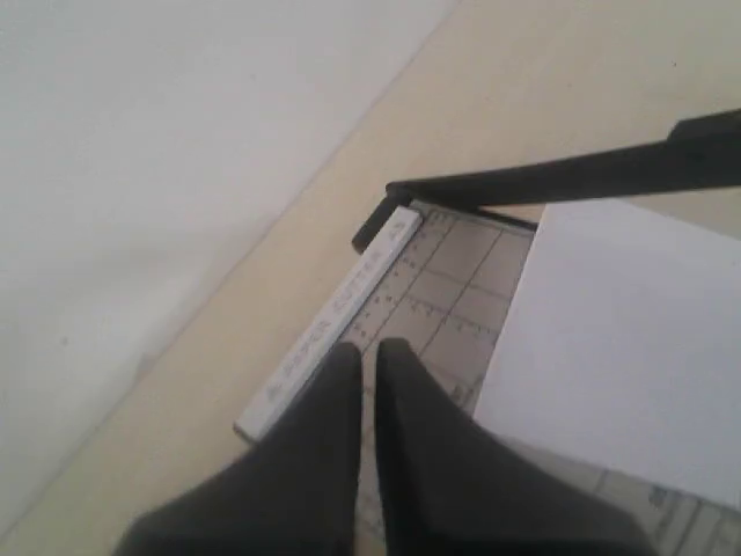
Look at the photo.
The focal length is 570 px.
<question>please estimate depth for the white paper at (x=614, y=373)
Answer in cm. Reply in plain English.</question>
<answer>It's 25.3cm away.</answer>
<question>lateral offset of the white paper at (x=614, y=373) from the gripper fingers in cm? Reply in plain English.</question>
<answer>Roughly 10.7cm right for the white paper at (x=614, y=373).</answer>
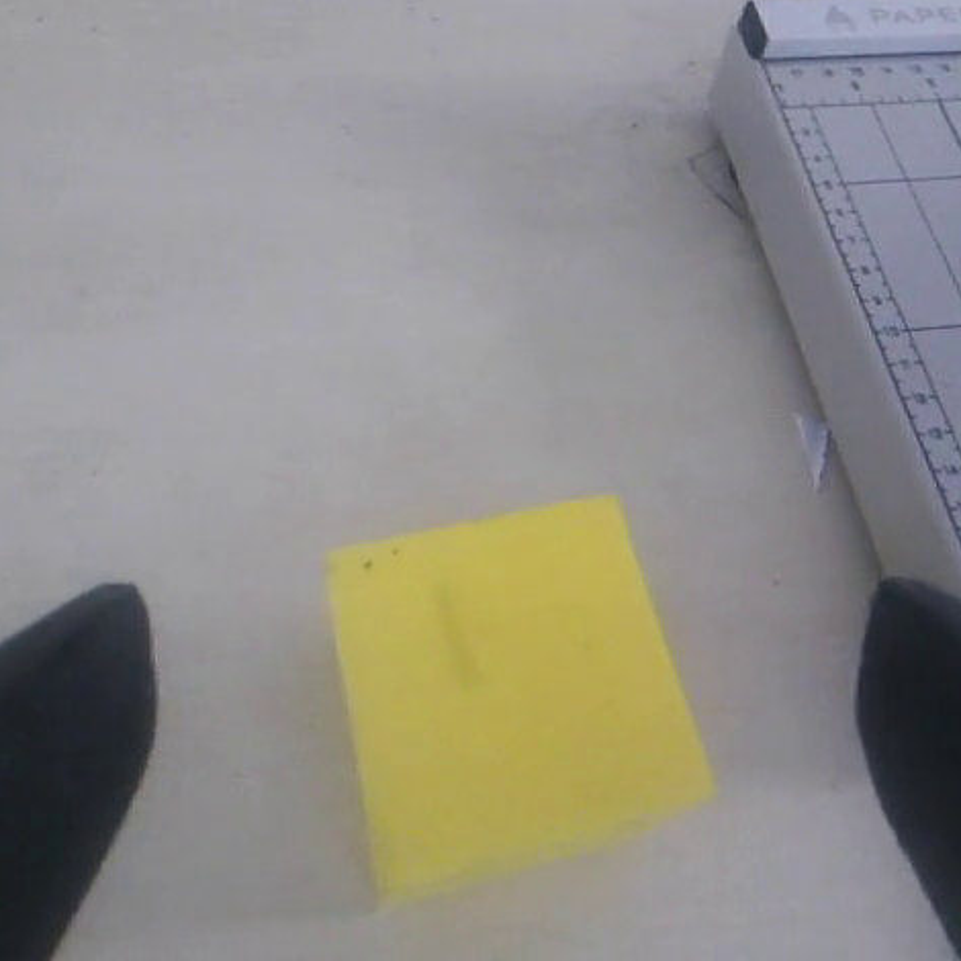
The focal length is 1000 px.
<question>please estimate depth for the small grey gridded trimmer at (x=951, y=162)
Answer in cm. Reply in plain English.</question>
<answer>It's 30.0cm away.</answer>
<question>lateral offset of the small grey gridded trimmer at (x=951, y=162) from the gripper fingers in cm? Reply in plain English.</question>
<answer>Roughly 12.7cm right for the small grey gridded trimmer at (x=951, y=162).</answer>
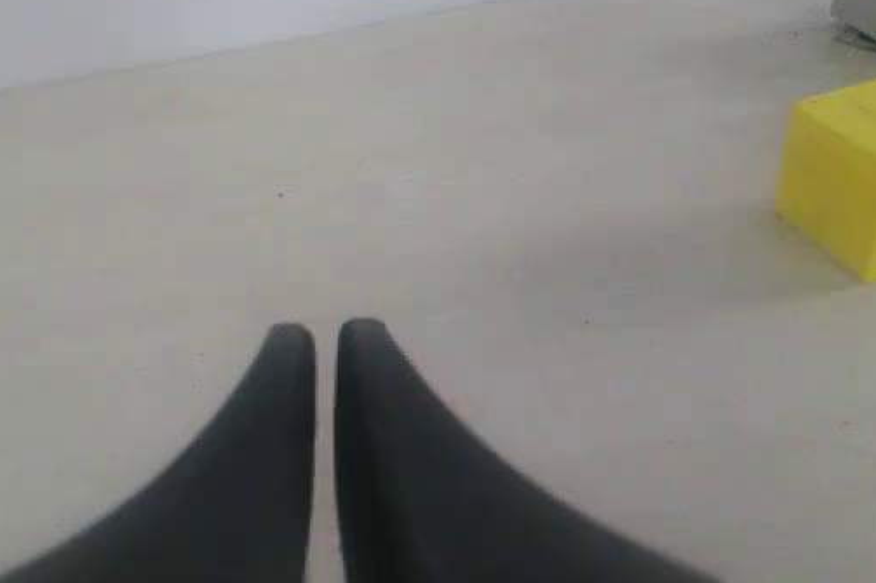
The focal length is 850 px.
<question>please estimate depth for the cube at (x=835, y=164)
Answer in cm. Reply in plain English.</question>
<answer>It's 36.4cm away.</answer>
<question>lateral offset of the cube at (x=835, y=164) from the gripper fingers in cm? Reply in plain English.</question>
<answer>Roughly 21.3cm right for the cube at (x=835, y=164).</answer>
